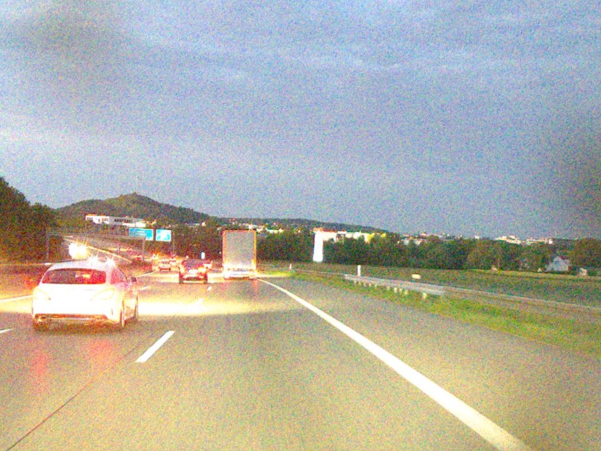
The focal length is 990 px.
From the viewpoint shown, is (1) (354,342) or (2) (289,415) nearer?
(2) (289,415)

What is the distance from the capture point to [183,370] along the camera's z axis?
44.8ft

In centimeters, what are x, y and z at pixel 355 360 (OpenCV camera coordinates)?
(85, 198, 1529)

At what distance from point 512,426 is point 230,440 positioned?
2.72m

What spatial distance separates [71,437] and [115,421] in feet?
3.27

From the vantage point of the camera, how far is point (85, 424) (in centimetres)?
919

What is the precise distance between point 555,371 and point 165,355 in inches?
237

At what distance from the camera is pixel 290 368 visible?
14.0 metres

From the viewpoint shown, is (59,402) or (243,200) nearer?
(59,402)

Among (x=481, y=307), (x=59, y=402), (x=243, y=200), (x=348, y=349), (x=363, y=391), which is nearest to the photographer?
(x=59, y=402)

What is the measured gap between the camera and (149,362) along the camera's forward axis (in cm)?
1452

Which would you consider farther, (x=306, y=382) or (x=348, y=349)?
(x=348, y=349)

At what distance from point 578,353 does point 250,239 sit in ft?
202

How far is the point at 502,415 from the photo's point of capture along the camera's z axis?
10.0 metres

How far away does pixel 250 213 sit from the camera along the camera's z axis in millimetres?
77854

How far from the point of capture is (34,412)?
9.83 metres

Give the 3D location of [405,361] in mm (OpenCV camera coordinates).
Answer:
(1605, 1986, 15229)

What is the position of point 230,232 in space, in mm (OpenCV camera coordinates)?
(-5455, 560, 77886)

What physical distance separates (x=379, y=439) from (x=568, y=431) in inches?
73.0

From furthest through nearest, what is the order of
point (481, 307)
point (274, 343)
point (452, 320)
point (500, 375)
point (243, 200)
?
point (243, 200) > point (481, 307) > point (452, 320) > point (274, 343) > point (500, 375)

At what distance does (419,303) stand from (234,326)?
40.7ft

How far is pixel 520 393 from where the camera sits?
38.3ft

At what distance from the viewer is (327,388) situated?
1194 cm
